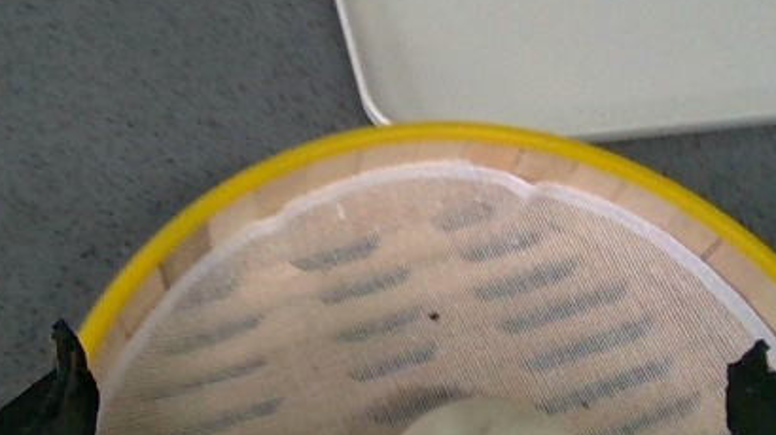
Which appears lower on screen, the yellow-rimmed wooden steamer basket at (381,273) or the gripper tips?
the gripper tips

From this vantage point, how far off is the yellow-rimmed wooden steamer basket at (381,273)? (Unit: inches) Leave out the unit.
10

